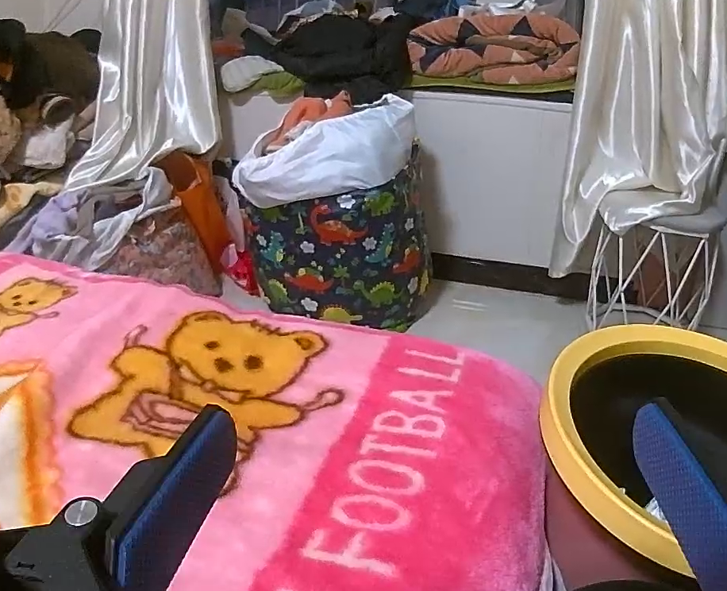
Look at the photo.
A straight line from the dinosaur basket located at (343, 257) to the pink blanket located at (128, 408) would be 0.9 m long.
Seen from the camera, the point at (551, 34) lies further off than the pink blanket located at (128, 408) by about 0.9 m.
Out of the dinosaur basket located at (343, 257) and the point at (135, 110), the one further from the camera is the point at (135, 110).
